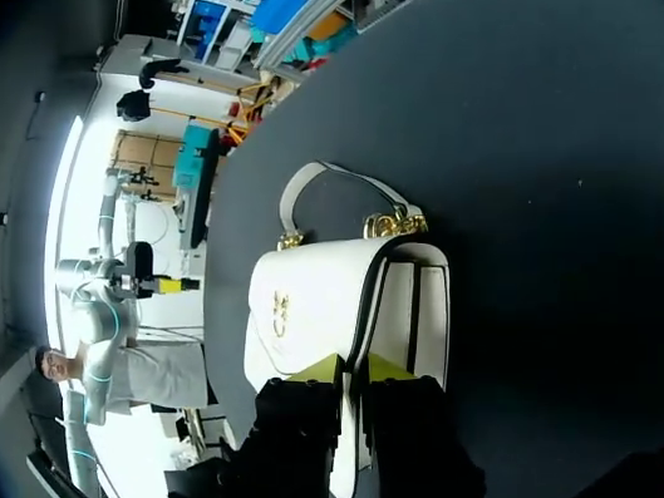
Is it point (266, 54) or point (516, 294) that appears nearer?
point (516, 294)

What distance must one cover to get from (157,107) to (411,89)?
12.381 ft

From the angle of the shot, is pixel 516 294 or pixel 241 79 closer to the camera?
pixel 516 294

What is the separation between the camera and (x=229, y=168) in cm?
69.0

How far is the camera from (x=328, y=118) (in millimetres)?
281

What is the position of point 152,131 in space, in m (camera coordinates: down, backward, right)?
(-1.534, -2.636, -2.368)

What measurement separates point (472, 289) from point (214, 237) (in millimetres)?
734

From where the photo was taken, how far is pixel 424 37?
0.171 m

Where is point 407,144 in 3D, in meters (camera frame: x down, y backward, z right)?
(-0.078, -0.183, 0.055)

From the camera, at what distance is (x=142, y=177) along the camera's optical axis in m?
1.256

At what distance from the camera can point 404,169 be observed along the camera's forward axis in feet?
0.598

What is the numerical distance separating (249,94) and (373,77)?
369.7 centimetres

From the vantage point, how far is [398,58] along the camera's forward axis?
19.7 centimetres

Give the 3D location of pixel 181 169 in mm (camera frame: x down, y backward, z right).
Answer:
(-449, -1292, -862)

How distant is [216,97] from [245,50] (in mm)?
789

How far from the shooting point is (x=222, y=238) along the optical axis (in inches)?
24.56

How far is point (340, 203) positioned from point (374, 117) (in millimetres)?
86

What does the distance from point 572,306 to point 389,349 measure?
0.098 meters

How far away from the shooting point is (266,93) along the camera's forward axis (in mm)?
2960

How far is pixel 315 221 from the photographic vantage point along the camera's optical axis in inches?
10.70

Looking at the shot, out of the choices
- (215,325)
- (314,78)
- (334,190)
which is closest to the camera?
(334,190)

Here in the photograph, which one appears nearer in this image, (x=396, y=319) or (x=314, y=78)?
(x=396, y=319)

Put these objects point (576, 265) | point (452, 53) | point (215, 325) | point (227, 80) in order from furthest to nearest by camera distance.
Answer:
1. point (227, 80)
2. point (215, 325)
3. point (452, 53)
4. point (576, 265)
